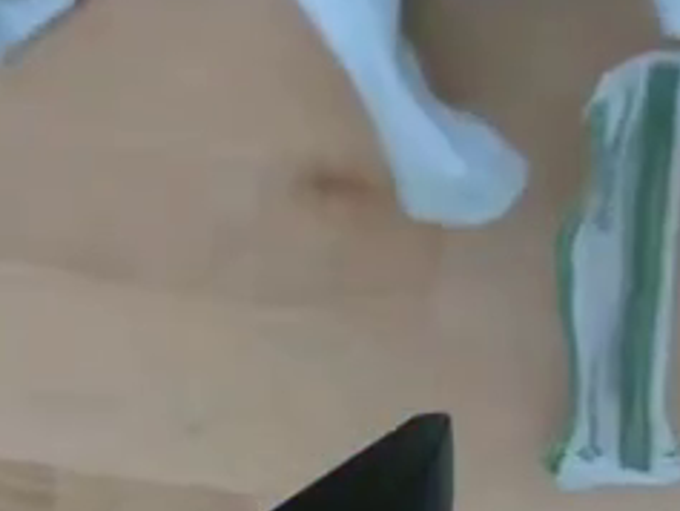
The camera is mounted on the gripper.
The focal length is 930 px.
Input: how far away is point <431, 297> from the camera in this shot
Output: Roughly 17.9 cm.
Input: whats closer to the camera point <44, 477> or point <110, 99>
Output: The closer one is point <110, 99>.
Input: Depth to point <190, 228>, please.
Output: The depth is 18.6 cm.
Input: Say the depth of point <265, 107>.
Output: Approximately 17.3 cm.
